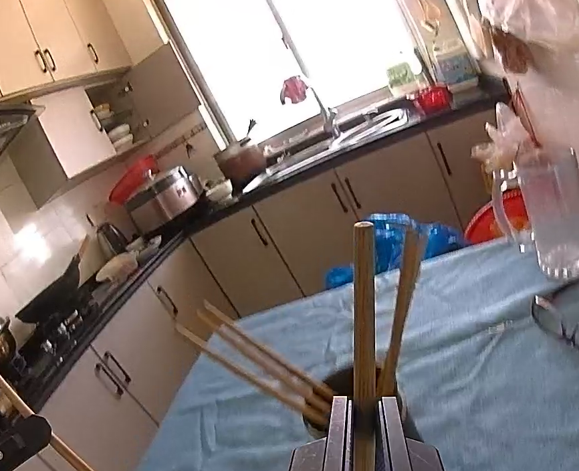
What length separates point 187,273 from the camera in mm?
1723

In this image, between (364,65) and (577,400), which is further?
(364,65)

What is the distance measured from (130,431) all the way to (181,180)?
108.3cm

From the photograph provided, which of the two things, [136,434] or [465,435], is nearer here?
[465,435]

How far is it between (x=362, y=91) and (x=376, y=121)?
1.096ft

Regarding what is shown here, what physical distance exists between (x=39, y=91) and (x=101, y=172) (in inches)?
28.78

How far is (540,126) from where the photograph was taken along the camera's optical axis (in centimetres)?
101.0

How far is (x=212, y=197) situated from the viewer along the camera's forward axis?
1.912 meters

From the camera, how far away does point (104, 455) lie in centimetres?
101.6

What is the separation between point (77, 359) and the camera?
1.091 meters

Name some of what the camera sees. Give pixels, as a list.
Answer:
- holder (344, 383)

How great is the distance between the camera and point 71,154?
1.641m

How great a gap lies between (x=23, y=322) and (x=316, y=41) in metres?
1.846

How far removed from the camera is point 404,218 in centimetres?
101.4

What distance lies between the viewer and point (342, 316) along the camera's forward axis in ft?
1.995

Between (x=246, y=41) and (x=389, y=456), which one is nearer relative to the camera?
(x=389, y=456)

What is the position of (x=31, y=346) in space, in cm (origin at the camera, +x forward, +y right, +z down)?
(133.7, -102.7, 37.3)

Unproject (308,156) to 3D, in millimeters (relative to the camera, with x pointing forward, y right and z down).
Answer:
(1699, 73, -329)
